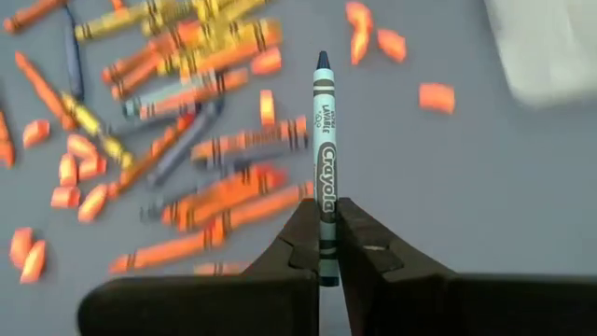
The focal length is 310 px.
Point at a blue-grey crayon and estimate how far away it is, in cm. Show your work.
Position in the image: (210, 113)
Endpoints: (151, 187), (222, 96)
Apparent size = √((222 - 151)² + (187 - 96)²) = 115 px
Actual size ≈ 9.0 cm
Depth = focal length · actual size / apparent size = 310 · 9.0 / 115 = 24.3 cm
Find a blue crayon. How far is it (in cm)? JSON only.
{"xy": [324, 101], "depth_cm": 11.5}
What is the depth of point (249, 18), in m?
0.257
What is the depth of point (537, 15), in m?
0.226
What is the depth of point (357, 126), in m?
0.235
